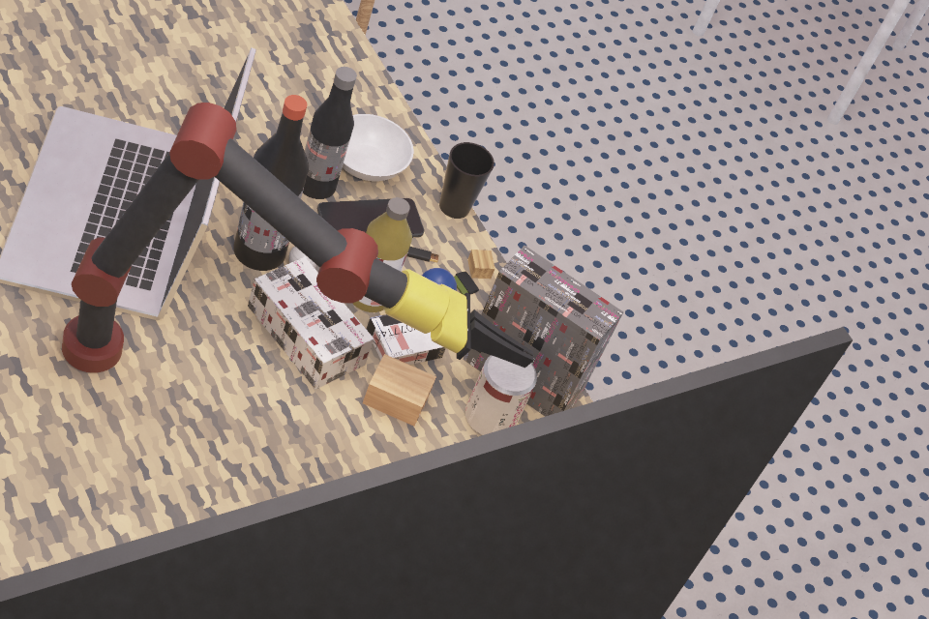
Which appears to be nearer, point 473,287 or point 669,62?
point 473,287

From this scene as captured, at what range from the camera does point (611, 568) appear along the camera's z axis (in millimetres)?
2185

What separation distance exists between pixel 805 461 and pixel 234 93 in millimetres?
1478

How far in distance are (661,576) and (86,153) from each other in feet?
3.334

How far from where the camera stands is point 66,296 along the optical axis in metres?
2.336

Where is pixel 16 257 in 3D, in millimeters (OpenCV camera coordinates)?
(-609, -70, 2350)

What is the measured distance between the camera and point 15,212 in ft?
7.917

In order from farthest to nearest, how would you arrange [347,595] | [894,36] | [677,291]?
[894,36] → [677,291] → [347,595]

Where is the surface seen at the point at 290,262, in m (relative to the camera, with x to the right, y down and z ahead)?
(-0.247, -0.067, 2.454)

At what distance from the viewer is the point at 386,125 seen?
104.51 inches

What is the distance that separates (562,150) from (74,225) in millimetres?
1526

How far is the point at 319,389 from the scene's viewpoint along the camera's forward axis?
2.353m

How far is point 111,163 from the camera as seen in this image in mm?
2495

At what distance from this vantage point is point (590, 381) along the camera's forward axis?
10.931 ft

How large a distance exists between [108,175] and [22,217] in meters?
0.148

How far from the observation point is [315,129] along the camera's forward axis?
2.473 metres
